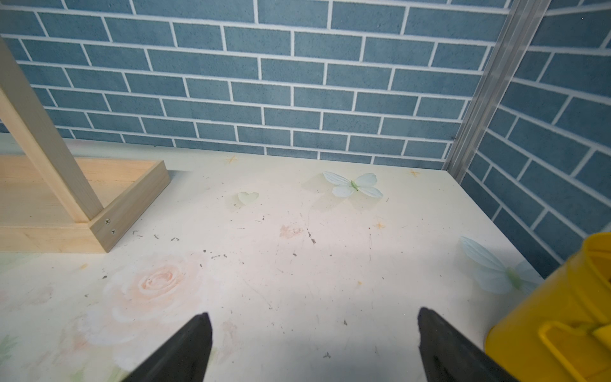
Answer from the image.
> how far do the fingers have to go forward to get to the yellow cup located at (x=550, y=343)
0.024 m
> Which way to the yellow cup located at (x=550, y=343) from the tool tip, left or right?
right
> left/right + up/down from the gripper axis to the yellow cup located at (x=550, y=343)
right 0.158 m and down 0.053 m
